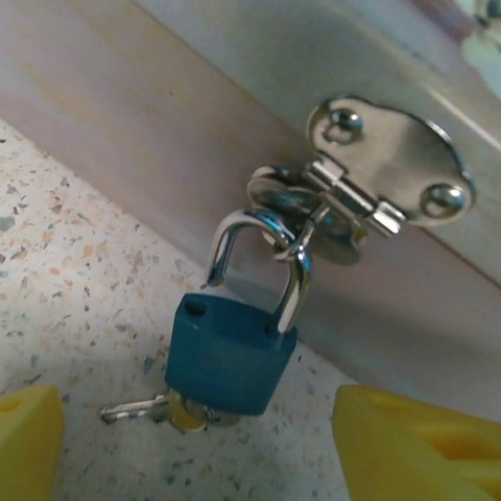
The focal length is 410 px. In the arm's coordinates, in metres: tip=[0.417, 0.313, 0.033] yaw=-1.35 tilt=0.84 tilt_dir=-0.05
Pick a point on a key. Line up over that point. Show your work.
Key: at (133, 410)
Where the gripper would land: (197, 406)
Error right in the image ≈ -0.012 m
Error up in the image ≈ 0.000 m
Image right, in the arm's axes = (cos(yaw), sin(yaw)) = (cos(-1.35), sin(-1.35)) = (0.219, -0.976)
Image up, in the arm's axes = (-sin(yaw), cos(yaw)) = (0.976, 0.219)
Move = error right · image right + error up · image up = -0.012 · (0.219, -0.976) + 0.000 · (0.976, 0.219) = (-0.003, 0.012) m
Goal = tip + move = (0.417, 0.313) + (-0.003, 0.012) = (0.414, 0.325) m
Length of the move = √((-0.003)² + 0.012²) = 0.012 m
Lined up before moving (within 0.02 m)? 0.012 < 0.02, so yes
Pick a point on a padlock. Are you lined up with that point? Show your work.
Padlock: at (230, 355)
Where the gripper would land: (197, 406)
Error right in the image ≈ 0.001 m
Error up in the image ≈ 0.011 m
Image right, in the arm's axes = (cos(yaw), sin(yaw)) = (cos(-1.35), sin(-1.35)) = (0.219, -0.976)
Image up, in the arm's axes = (-sin(yaw), cos(yaw)) = (0.976, 0.219)
Move = error right · image right + error up · image up = 0.001 · (0.219, -0.976) + 0.011 · (0.976, 0.219) = (0.011, 0.001) m
Goal = tip + move = (0.417, 0.313) + (0.011, 0.001) = (0.428, 0.314) m
Length of the move = √(0.011² + 0.001²) = 0.011 m
Lined up (within 0.02 m)? 0.011 < 0.02, so yes
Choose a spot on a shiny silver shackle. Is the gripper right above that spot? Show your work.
Shiny silver shackle: at (301, 280)
Where the gripper would land: (197, 406)
Error right in the image ≈ 0.009 m
Error up in the image ≈ 0.023 m
Image right, in the arm's axes = (cos(yaw), sin(yaw)) = (cos(-1.35), sin(-1.35)) = (0.219, -0.976)
Image up, in the arm's axes = (-sin(yaw), cos(yaw)) = (0.976, 0.219)
Move = error right · image right + error up · image up = 0.009 · (0.219, -0.976) + 0.023 · (0.976, 0.219) = (0.024, -0.004) m
Goal = tip + move = (0.417, 0.313) + (0.024, -0.004) = (0.441, 0.309) m
Length of the move = √(0.024² + (-0.004)²) = 0.024 m
Lined up (within 0.02 m)? 0.024 ≥ 0.02, so no
